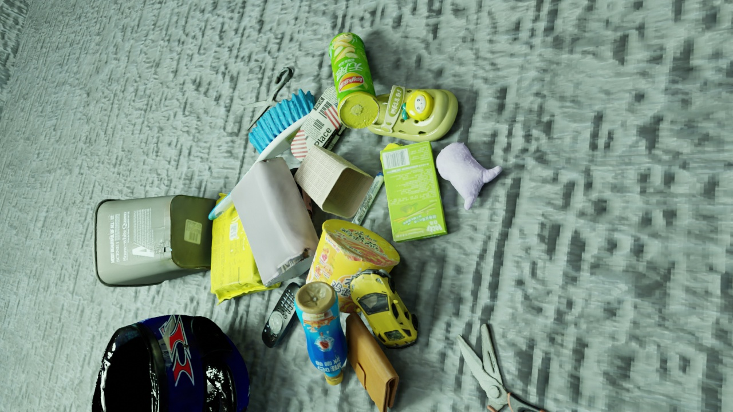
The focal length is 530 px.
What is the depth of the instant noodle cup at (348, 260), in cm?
86.6
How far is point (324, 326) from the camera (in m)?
0.798
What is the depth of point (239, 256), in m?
1.045
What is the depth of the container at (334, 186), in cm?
95.3
